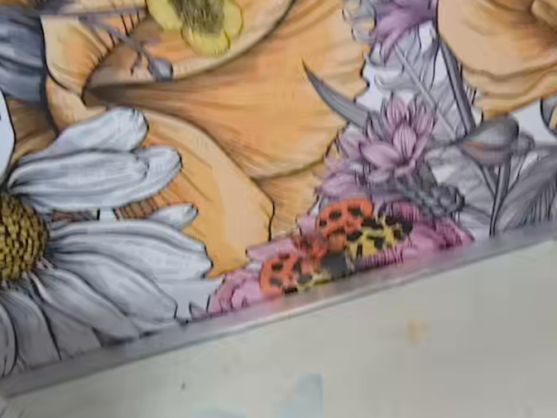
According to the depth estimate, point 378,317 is 0.478 meters from the camera.
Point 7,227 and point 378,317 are 0.301 meters apart.
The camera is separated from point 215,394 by 0.479 meters.
